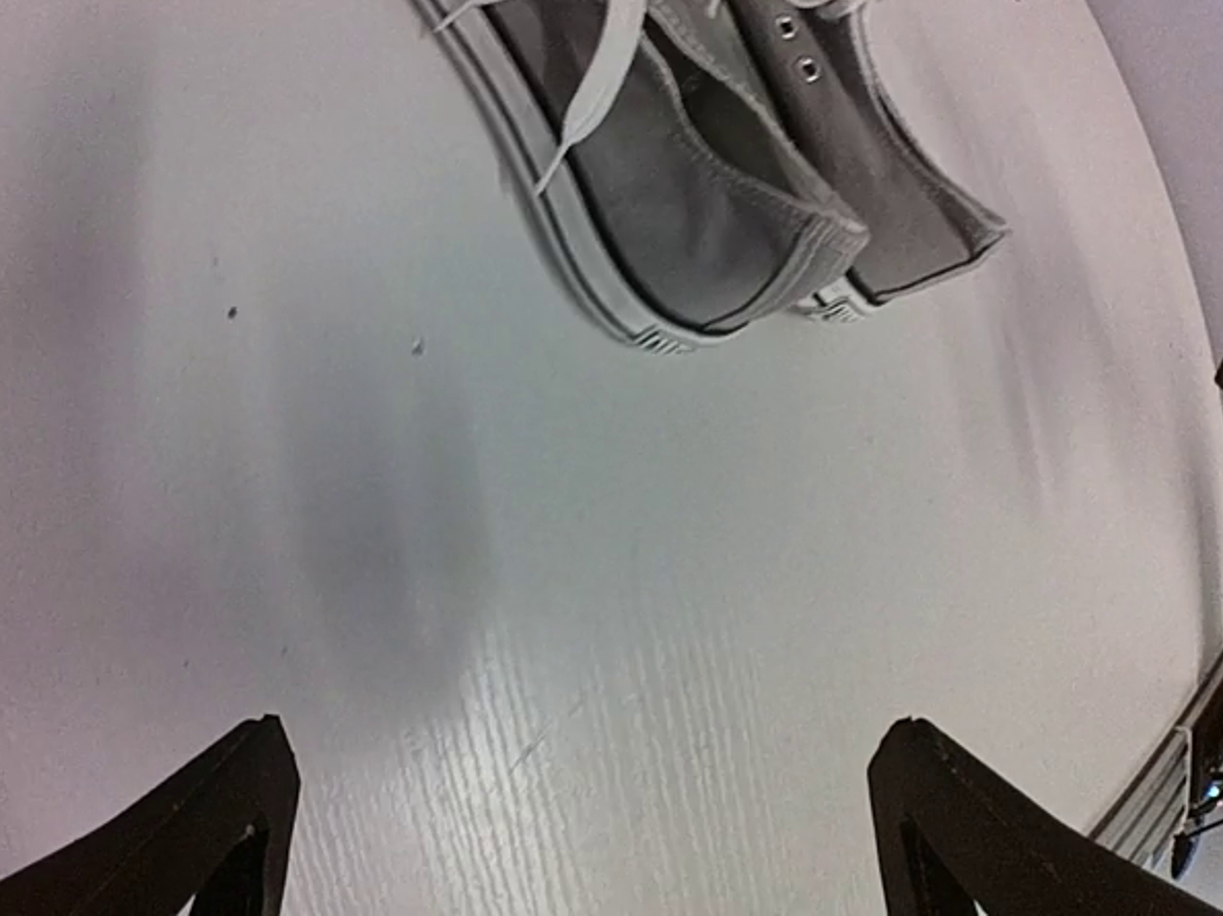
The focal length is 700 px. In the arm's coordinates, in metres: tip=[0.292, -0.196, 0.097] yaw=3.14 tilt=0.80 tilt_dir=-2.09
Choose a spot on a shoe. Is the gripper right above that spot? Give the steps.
Shoe: pixel (680, 206)
Where the gripper would land: (431, 673)
Error right in the image: about 0.048 m
Error up in the image: about 0.122 m
Image right, in the arm's axes = (cos(yaw), sin(yaw)) = (cos(3.14), sin(3.14)) = (-1.000, 0.002)
Image up, in the arm's axes = (-sin(yaw), cos(yaw)) = (-0.002, -1.000)
Move = error right * image right + error up * image up = 0.048 * (-1.000, 0.002) + 0.122 * (-0.002, -1.000) = (-0.048, -0.122) m
Target = tip + move = (0.292, -0.196) + (-0.048, -0.122) = (0.244, -0.318) m
Length of the move = sqrt((-0.048)^2 + (-0.122)^2) = 0.131 m
Lined up (within 0.02 m)? 0.131 >= 0.02, so no
